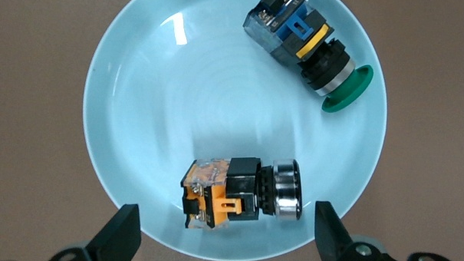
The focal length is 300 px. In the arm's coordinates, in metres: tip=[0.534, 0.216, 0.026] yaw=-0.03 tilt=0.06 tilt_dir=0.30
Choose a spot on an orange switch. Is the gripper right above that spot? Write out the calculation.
Orange switch: at (230, 193)
Where the gripper would land: (229, 208)
Gap right in the image ≈ 0.001 m
Gap up in the image ≈ 0.008 m
Image right, in the arm's axes = (cos(yaw), sin(yaw)) = (cos(-0.03), sin(-0.03)) = (1.000, -0.030)
Image up, in the arm's axes = (-sin(yaw), cos(yaw)) = (0.030, 1.000)
Move = gap right · image right + gap up · image up = 0.001 · (1.000, -0.030) + 0.008 · (0.030, 1.000) = (0.001, 0.008) m
Target = tip + move = (0.534, 0.216) + (0.001, 0.008) = (0.535, 0.224) m
Length of the move = √(0.001² + 0.008²) = 0.008 m
Lined up (within 0.02 m)? 0.008 < 0.02, so yes
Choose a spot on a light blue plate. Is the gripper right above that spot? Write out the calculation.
Light blue plate: at (169, 101)
Where the gripper would land: (229, 208)
Gap right in the image ≈ -0.038 m
Gap up in the image ≈ 0.057 m
Image right, in the arm's axes = (cos(yaw), sin(yaw)) = (cos(-0.03), sin(-0.03)) = (1.000, -0.030)
Image up, in the arm's axes = (-sin(yaw), cos(yaw)) = (0.030, 1.000)
Move = gap right · image right + gap up · image up = -0.038 · (1.000, -0.030) + 0.057 · (0.030, 1.000) = (-0.036, 0.058) m
Target = tip + move = (0.534, 0.216) + (-0.036, 0.058) = (0.498, 0.274) m
Length of the move = √((-0.036)² + 0.058²) = 0.068 m
Lined up (within 0.02 m)? 0.068 ≥ 0.02, so no
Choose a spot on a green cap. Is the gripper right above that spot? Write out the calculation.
Green cap: at (349, 90)
Where the gripper would land: (229, 208)
Gap right in the image ≈ 0.071 m
Gap up in the image ≈ 0.063 m
Image right, in the arm's axes = (cos(yaw), sin(yaw)) = (cos(-0.03), sin(-0.03)) = (1.000, -0.030)
Image up, in the arm's axes = (-sin(yaw), cos(yaw)) = (0.030, 1.000)
Move = gap right · image right + gap up · image up = 0.071 · (1.000, -0.030) + 0.063 · (0.030, 1.000) = (0.073, 0.061) m
Target = tip + move = (0.534, 0.216) + (0.073, 0.061) = (0.607, 0.277) m
Length of the move = √(0.073² + 0.061²) = 0.095 m
Lined up (within 0.02 m)? 0.095 ≥ 0.02, so no
